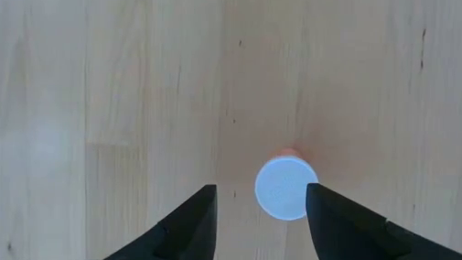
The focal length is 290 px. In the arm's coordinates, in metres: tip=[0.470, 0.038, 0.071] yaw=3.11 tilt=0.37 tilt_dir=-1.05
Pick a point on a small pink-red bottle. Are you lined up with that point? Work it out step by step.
Small pink-red bottle: pixel (285, 187)
Going straight down, the gripper lands at: (267, 191)
Gap right in the picture ≈ 0.008 m
Gap up in the picture ≈ 0.002 m
Picture right, in the arm's axes = (cos(yaw), sin(yaw)) = (cos(3.11), sin(3.11)) = (-1.000, 0.032)
Picture up, in the arm's axes = (-sin(yaw), cos(yaw)) = (-0.032, -1.000)
Move = gap right · picture right + gap up · picture up = 0.008 · (-1.000, 0.032) + 0.002 · (-0.032, -1.000) = (-0.008, -0.002) m
Target = tip + move = (0.470, 0.038) + (-0.008, -0.002) = (0.462, 0.036) m
Length of the move = √((-0.008)² + (-0.002)²) = 0.008 m
Lined up (within 0.02 m)? 0.008 < 0.02, so yes
